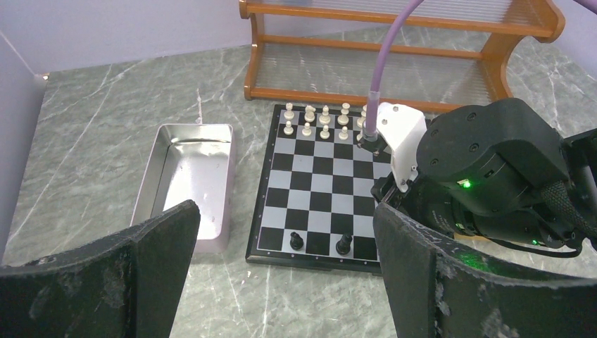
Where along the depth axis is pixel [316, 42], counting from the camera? 26.0 inches
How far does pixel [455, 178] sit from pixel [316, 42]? 21.7 inches
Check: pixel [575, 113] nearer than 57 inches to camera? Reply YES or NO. YES
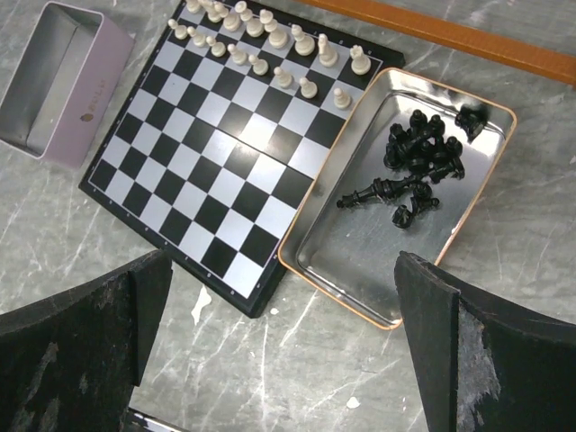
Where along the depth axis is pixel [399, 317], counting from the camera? 13.0 inches
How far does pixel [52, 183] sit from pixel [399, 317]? 18.3 inches
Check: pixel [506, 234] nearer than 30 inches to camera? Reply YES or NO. YES
